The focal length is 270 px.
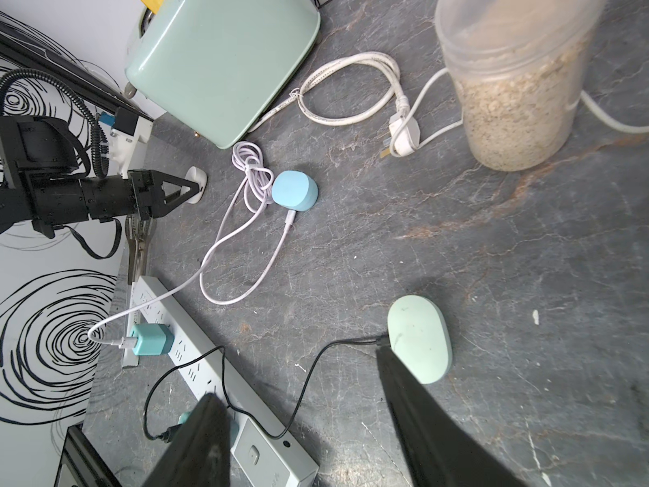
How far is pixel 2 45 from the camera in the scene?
50.1cm

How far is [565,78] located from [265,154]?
0.356 m

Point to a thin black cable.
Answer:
[346, 341]

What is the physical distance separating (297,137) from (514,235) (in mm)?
288

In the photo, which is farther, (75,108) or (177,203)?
(75,108)

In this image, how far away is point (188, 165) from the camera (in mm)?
552

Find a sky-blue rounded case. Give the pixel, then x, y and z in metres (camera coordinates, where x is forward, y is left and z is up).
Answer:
(294, 189), at (0.332, 0.038, 0.061)

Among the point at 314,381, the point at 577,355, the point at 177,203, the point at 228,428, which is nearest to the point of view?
the point at 228,428

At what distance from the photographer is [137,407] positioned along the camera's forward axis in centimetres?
42.4

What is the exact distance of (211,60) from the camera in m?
0.343

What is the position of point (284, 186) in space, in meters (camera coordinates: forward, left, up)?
(0.338, 0.051, 0.067)

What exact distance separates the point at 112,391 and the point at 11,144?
0.402 m

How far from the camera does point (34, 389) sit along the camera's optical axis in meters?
0.546

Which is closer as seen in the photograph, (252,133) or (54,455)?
(252,133)

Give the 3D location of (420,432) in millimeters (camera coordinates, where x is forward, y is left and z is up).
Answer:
(67, -23, -42)

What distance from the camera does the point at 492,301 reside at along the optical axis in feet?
0.752

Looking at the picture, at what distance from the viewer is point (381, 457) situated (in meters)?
0.224

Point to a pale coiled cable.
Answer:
(252, 169)

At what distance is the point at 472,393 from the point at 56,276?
81.2cm

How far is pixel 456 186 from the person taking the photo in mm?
274

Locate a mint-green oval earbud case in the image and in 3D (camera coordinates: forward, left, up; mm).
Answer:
[418,343], at (222, -74, -74)
